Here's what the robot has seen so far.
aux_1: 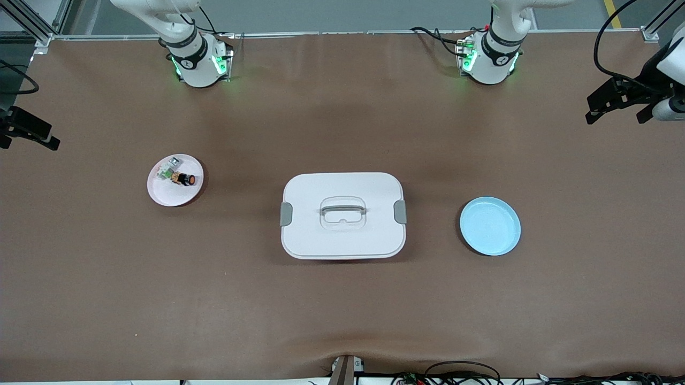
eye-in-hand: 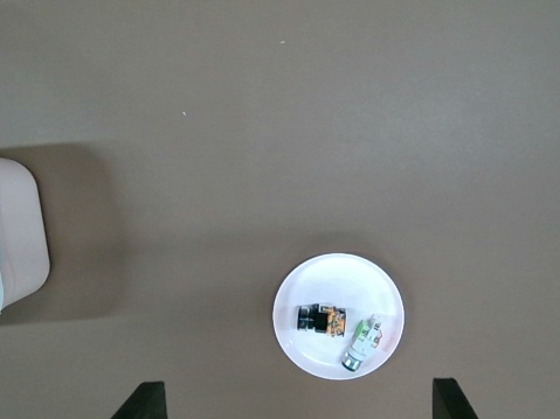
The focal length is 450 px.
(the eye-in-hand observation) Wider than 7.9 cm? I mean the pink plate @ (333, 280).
Yes.
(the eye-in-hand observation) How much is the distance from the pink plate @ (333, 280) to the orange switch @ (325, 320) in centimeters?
Close to 5.7 cm.
